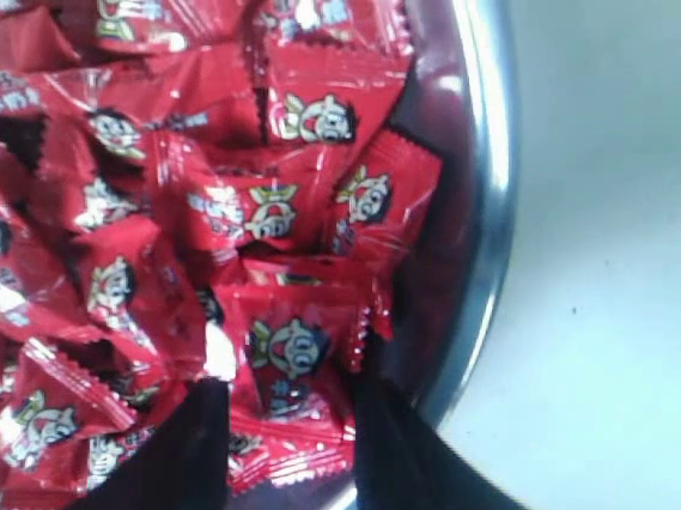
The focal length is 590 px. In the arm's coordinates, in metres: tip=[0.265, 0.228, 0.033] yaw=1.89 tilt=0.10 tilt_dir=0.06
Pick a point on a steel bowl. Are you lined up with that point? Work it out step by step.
Steel bowl: at (456, 104)
Where the gripper would land: (294, 393)
Offset right in the picture ≈ 0.029 m
Offset up in the picture ≈ 0.060 m
Picture right, in the arm's axes = (cos(yaw), sin(yaw)) = (cos(1.89), sin(1.89)) = (-0.314, 0.949)
Picture up, in the arm's axes = (-sin(yaw), cos(yaw)) = (-0.949, -0.314)
Move = offset right × picture right + offset up × picture up = 0.029 × (-0.314, 0.949) + 0.060 × (-0.949, -0.314) = (-0.066, 0.009) m
New position = tip + move = (0.265, 0.228) + (-0.066, 0.009) = (0.199, 0.237) m
Length of the move = √((-0.066)² + 0.009²) = 0.067 m
Lined up (within 0.02 m)? 0.067 ≥ 0.02, so no
